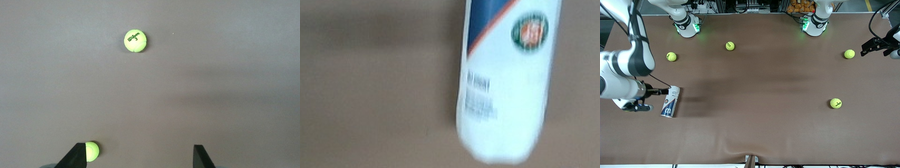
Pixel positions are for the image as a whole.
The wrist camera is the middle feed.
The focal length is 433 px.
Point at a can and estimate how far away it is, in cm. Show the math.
Pixel: (514, 31)
Opposite edges: (465, 22), (556, 30)
Span in pixels = √((556 - 465)² + (30 - 22)²) = 91 px
Actual span ≈ 6.9 cm
Depth = focal length × actual span / span in pixels = 433 × 6.9 / 91 = 32.8 cm
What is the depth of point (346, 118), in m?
0.41
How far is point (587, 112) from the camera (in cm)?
41.7
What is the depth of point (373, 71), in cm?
39.6
